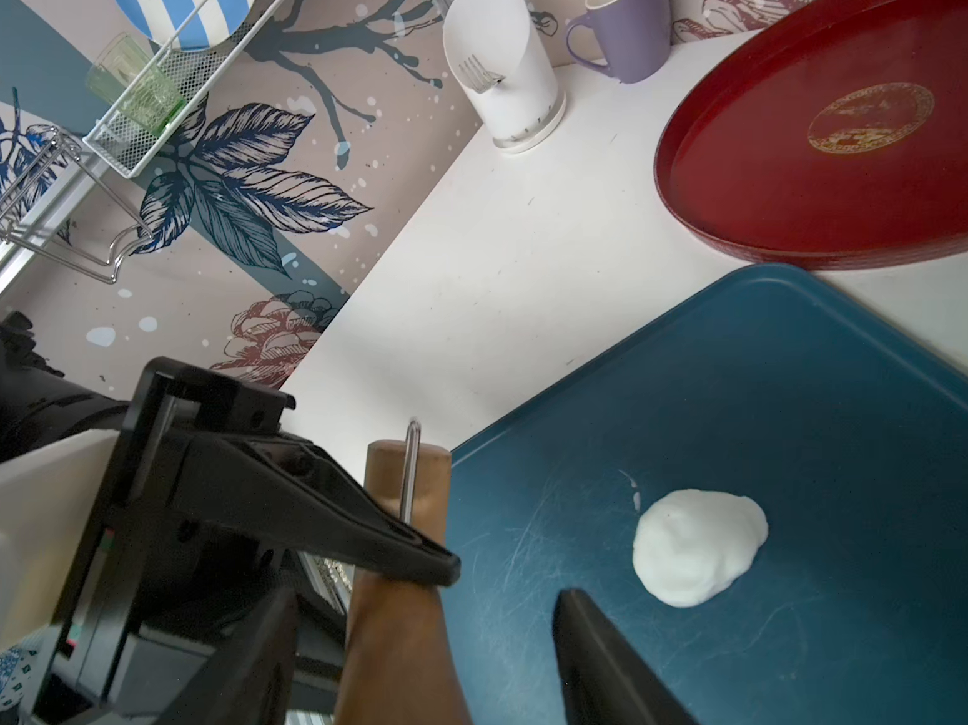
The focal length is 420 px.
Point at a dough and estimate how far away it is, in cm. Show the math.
Pixel: (698, 547)
Edge pixels: (640, 579), (755, 502)
Size in pixels = √((755 - 640)² + (579 - 502)²) = 138 px
Physical size ≈ 8.2 cm
Depth = focal length · physical size / size in pixels = 420 · 8.2 / 138 = 25.0 cm
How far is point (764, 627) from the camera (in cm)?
23.6
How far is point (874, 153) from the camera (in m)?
0.325
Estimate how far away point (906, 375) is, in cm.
25.2
